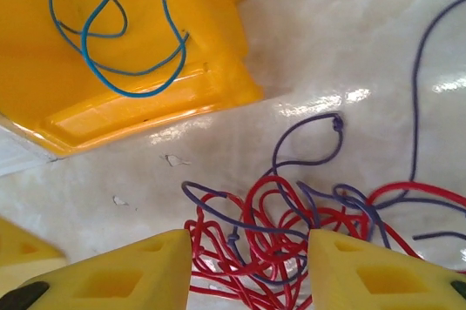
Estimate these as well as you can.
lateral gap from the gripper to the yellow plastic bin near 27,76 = 109mm left
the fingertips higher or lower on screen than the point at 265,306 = higher
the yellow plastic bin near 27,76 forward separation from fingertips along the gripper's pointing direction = 92mm
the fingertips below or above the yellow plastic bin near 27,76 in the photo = below
